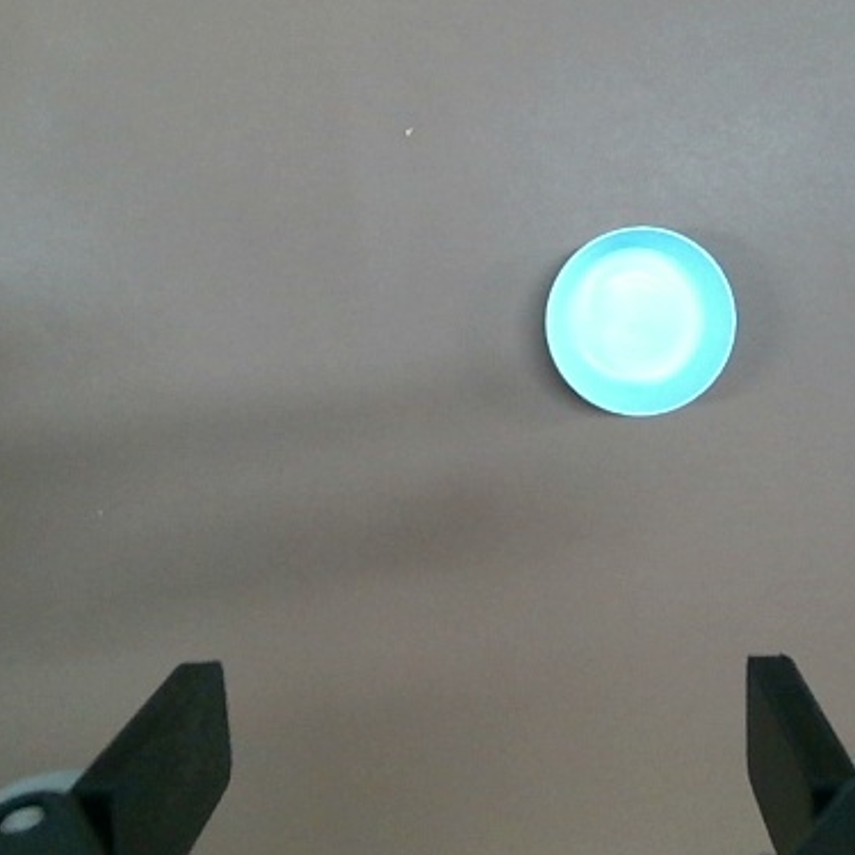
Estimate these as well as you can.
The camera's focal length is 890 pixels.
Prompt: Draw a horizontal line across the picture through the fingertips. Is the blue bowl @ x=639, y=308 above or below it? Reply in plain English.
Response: In the picture, the blue bowl @ x=639, y=308 is above the fingertips.

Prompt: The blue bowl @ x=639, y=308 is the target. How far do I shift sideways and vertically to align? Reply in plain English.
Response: The move is 0.08 meters right and 0.04 meters up.

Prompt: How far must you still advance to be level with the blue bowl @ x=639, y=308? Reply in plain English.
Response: 0.43 meters ahead.

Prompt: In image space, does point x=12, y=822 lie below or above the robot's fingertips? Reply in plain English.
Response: In the shot, point x=12, y=822 is below the robot's fingertips.

